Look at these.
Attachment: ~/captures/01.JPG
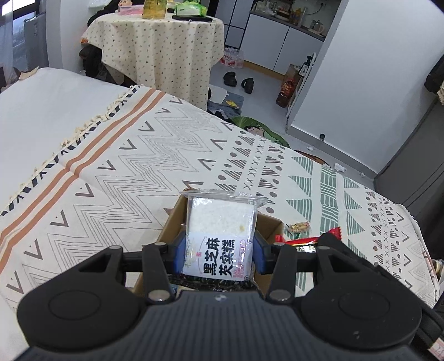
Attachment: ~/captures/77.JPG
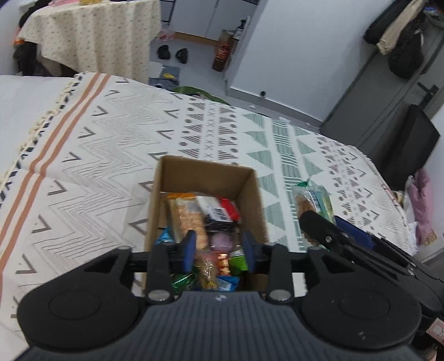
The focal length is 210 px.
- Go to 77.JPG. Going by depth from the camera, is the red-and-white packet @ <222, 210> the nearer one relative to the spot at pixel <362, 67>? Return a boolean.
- true
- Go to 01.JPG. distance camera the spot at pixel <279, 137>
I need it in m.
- That's 1.444 m.
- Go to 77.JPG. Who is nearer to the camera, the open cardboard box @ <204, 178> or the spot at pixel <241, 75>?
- The open cardboard box @ <204, 178> is closer to the camera.
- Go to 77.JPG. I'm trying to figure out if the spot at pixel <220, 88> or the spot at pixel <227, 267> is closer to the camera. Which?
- That would be the spot at pixel <227, 267>.
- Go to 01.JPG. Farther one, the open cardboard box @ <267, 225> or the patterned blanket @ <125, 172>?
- Probably the patterned blanket.
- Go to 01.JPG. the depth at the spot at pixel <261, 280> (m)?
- It's 0.264 m away.
